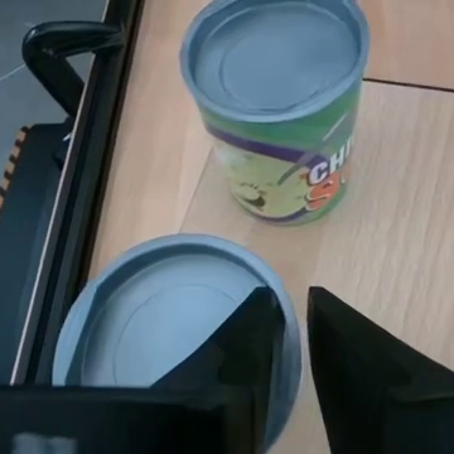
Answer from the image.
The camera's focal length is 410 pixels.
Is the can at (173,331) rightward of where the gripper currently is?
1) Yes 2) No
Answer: 2
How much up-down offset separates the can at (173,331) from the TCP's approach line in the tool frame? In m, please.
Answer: 0.007 metres down
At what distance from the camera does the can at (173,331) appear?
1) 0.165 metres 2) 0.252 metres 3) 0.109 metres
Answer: 3
